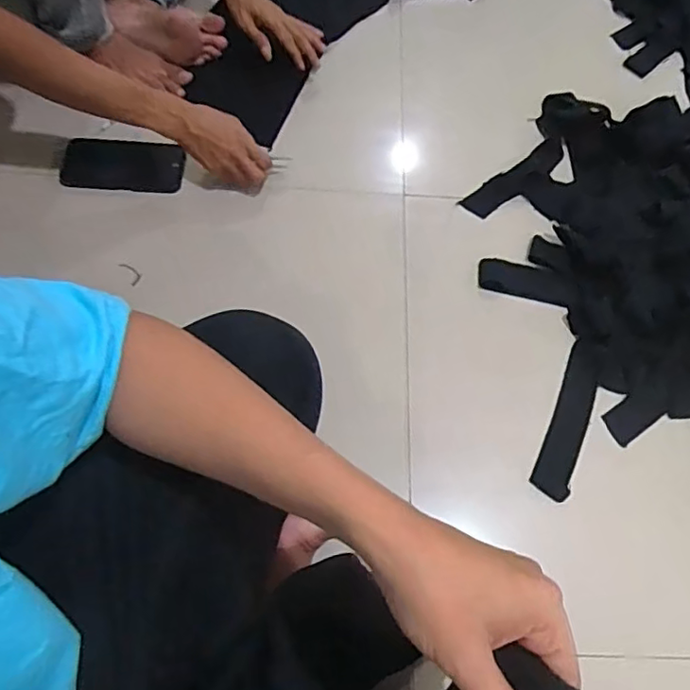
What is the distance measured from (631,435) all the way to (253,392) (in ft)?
1.783

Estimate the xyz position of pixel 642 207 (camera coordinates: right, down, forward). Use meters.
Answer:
(0.409, -0.189, 0.795)

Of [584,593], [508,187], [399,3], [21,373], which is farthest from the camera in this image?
[399,3]

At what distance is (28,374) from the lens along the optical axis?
1.041 feet

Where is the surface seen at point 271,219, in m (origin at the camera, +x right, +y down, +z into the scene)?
(-0.099, -0.170, 0.786)

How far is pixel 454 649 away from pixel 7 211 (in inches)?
30.56

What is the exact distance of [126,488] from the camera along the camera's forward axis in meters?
0.433

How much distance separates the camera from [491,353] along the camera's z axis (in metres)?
0.746

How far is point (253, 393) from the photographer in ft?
1.265

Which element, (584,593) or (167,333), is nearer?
(167,333)

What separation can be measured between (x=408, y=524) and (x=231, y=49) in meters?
0.804

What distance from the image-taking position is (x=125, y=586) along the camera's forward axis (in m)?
0.434

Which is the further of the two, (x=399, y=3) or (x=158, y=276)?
(x=399, y=3)

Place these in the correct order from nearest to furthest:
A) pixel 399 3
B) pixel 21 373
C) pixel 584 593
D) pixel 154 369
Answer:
pixel 21 373, pixel 154 369, pixel 584 593, pixel 399 3

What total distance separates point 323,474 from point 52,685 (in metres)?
0.223

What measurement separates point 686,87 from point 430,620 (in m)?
1.024

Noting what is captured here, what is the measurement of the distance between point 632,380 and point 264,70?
27.68 inches

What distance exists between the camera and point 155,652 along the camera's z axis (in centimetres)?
44.1

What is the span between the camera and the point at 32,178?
80.7 centimetres

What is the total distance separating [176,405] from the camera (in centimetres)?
37.6

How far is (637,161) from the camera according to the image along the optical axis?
83.8 centimetres

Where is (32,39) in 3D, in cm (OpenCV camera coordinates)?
(-33.5, -32.7, 62.2)

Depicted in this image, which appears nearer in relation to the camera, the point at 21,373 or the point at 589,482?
the point at 21,373
